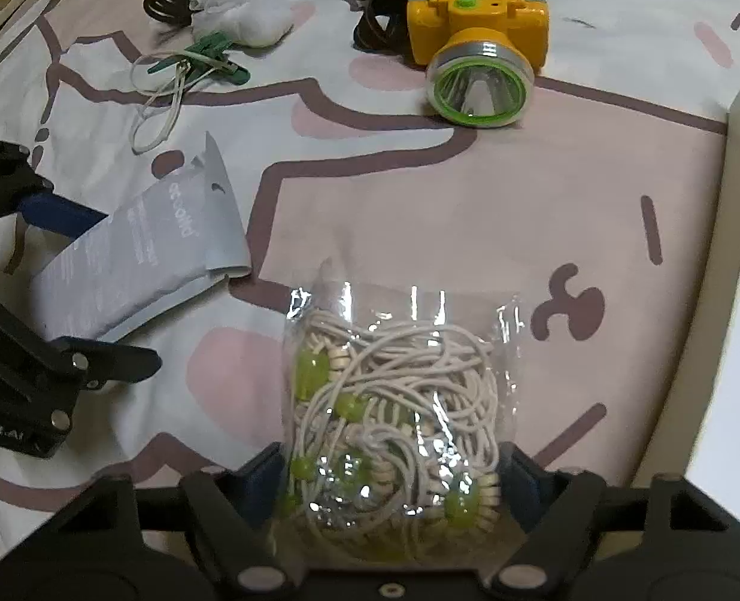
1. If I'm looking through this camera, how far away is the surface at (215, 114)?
Roughly 8.9 inches from the viewpoint.
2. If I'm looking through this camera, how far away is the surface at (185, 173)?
Roughly 7.4 inches from the viewpoint.
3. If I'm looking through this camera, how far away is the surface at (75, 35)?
Roughly 11.1 inches from the viewpoint.
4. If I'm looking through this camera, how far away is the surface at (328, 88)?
Roughly 8.7 inches from the viewpoint.
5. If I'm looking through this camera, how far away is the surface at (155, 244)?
Roughly 6.8 inches from the viewpoint.
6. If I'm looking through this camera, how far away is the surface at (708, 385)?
Roughly 4.3 inches from the viewpoint.
